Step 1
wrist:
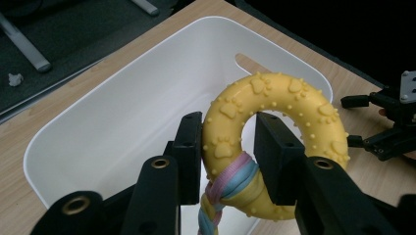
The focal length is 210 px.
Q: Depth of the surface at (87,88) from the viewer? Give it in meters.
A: 0.368 m
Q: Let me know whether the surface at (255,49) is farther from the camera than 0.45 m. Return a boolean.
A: false
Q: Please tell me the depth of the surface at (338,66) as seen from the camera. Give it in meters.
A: 0.439 m
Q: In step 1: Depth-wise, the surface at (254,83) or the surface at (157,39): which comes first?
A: the surface at (254,83)
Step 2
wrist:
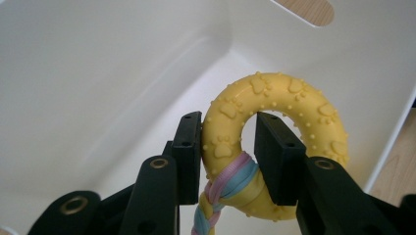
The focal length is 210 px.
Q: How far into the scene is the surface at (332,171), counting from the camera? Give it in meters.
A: 0.063 m
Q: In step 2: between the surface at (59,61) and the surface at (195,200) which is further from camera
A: the surface at (59,61)
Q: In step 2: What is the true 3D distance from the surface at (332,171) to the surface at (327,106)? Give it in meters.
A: 0.031 m
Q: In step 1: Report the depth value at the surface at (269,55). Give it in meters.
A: 0.256 m
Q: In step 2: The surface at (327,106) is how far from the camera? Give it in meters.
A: 0.084 m
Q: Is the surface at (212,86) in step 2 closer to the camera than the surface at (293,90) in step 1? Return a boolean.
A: false
